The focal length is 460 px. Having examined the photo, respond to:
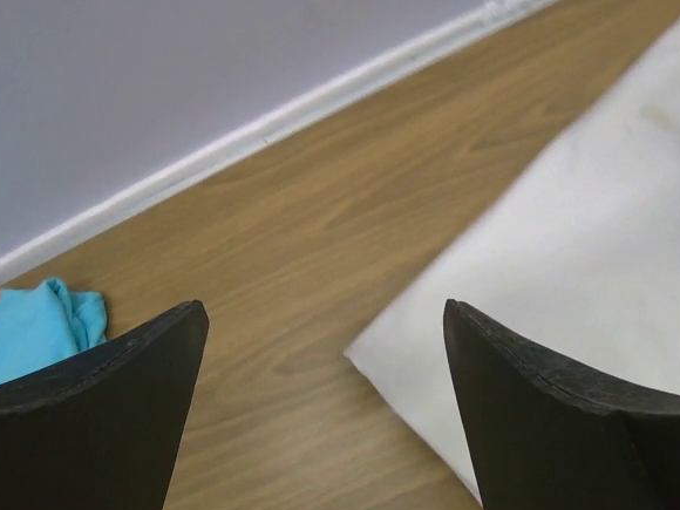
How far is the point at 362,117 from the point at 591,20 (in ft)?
0.482

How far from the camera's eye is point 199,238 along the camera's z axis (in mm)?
306

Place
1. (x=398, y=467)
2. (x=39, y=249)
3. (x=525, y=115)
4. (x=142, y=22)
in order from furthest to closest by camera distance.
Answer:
1. (x=39, y=249)
2. (x=525, y=115)
3. (x=398, y=467)
4. (x=142, y=22)

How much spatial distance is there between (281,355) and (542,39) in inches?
9.75

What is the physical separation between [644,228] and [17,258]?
1.380 feet

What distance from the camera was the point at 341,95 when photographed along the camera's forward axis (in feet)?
0.996

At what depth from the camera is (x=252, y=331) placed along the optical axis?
0.282 meters

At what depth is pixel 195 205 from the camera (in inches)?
12.27

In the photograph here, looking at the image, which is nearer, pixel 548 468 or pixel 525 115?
pixel 548 468

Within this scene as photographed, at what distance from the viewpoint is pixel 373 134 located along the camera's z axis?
29.1cm

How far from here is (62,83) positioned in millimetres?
233

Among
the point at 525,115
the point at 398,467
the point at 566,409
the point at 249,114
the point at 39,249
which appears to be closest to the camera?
the point at 566,409

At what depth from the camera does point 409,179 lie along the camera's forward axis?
27.8 centimetres

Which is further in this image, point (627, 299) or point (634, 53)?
point (634, 53)

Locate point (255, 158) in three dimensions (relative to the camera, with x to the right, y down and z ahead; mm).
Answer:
(-57, -64, 308)

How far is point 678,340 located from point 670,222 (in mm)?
61

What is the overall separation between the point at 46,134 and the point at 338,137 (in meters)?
0.170

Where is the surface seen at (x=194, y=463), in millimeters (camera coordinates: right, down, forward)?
(-88, 126, 273)

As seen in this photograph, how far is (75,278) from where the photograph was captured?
1.062ft

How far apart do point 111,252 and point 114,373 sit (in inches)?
10.36

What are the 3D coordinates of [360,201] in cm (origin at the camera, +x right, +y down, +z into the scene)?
(1.3, -3.3, 28.3)

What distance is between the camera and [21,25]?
19.8 centimetres

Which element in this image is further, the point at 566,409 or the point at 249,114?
the point at 249,114
